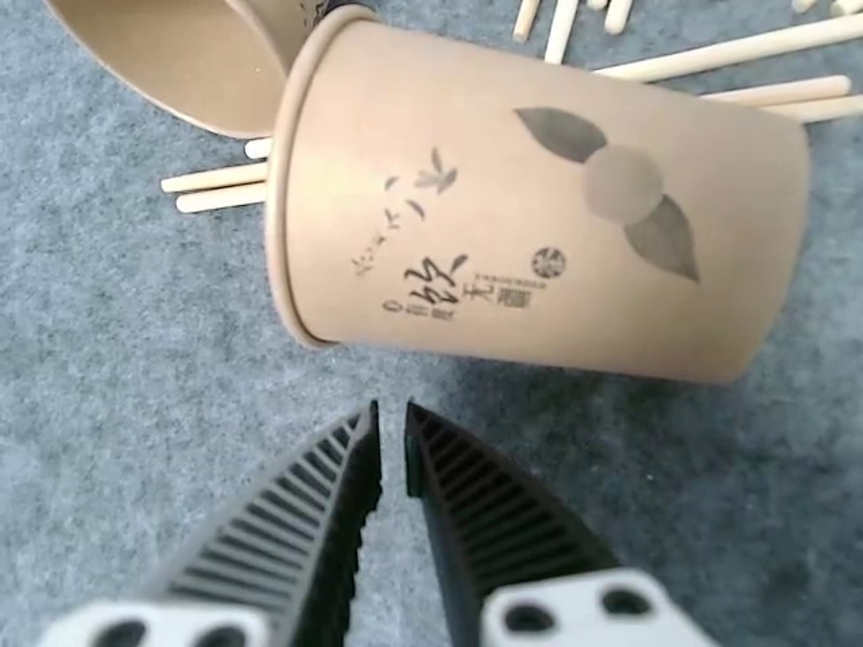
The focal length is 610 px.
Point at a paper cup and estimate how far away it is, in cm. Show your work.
Position in the image: (538, 243)
Endpoints: (271, 167), (795, 254)
Size in pixels = sqrt((795 - 271)^2 + (254 - 167)^2) = 531 px
Actual size: about 8.0 cm
Distance = focal length * actual size / size in pixels = 610 * 8.0 / 531 = 9.2 cm
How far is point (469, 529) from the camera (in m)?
0.088
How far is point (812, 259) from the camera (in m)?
0.138
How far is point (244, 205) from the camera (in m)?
0.180
